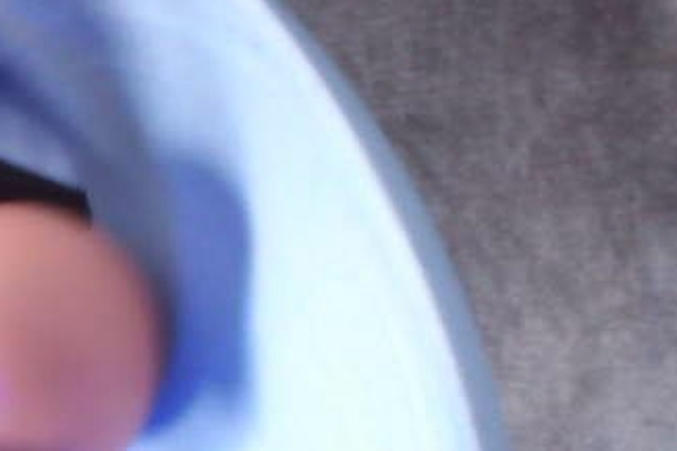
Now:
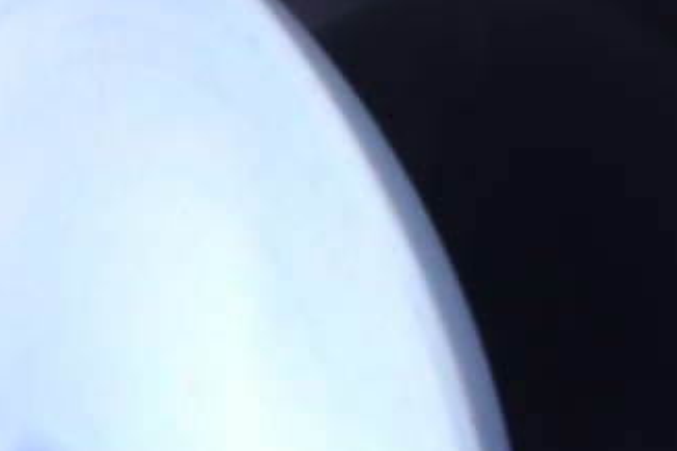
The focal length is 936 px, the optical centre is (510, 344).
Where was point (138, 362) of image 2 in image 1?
out of view
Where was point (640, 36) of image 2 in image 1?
out of view
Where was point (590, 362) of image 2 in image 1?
out of view
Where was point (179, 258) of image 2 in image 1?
out of view
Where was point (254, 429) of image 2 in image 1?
out of view
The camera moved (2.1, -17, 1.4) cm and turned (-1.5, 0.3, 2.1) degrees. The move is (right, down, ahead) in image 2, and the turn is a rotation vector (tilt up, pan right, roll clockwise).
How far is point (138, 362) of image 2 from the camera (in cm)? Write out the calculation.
In image 1: out of view, so can't triangulate
Depth ≈ 16.1 cm
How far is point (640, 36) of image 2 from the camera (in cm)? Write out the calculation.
In image 1: out of view, so can't triangulate
Depth ≈ 13.7 cm
